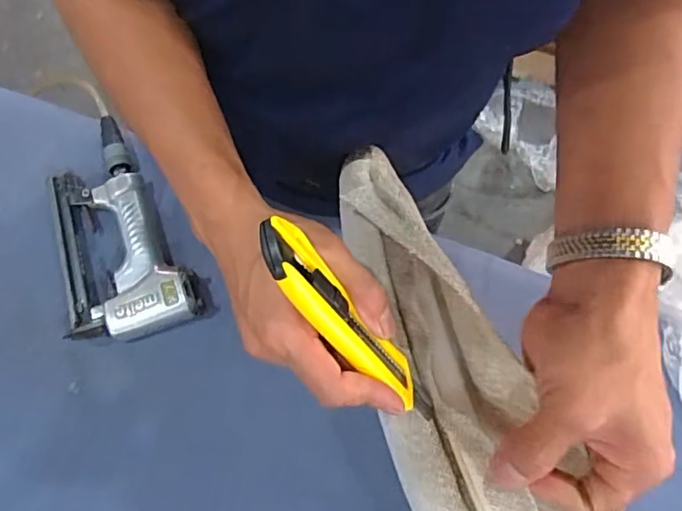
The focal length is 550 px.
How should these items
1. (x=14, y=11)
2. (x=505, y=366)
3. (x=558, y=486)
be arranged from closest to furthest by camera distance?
(x=558, y=486) → (x=505, y=366) → (x=14, y=11)

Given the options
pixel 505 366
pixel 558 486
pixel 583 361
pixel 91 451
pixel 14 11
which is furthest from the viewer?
pixel 14 11

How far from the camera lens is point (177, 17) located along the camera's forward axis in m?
0.352

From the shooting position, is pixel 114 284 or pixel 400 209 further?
pixel 114 284

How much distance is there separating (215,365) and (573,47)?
16.08 inches

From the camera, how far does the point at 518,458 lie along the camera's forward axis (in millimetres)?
317

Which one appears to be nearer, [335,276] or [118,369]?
[335,276]

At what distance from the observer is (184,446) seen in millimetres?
524

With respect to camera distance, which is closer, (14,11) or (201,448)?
(201,448)

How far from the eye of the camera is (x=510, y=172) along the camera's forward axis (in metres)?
1.504

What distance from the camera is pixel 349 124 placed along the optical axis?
1.312 feet

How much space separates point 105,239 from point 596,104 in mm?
470

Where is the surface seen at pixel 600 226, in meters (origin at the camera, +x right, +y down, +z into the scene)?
(0.139, -0.018, 0.324)

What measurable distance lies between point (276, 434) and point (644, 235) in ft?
1.215

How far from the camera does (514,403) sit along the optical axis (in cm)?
36.7

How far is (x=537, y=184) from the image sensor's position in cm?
152.3

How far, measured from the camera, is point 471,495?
1.188ft

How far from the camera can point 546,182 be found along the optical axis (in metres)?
1.523

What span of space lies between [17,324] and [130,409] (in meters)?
0.151

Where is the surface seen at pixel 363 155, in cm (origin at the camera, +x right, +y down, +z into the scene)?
(1.5, -7.5, 41.3)

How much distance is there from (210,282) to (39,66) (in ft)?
4.175

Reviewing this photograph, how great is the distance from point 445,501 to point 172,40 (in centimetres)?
33.3

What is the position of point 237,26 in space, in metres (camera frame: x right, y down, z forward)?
(-0.063, -0.140, 0.318)
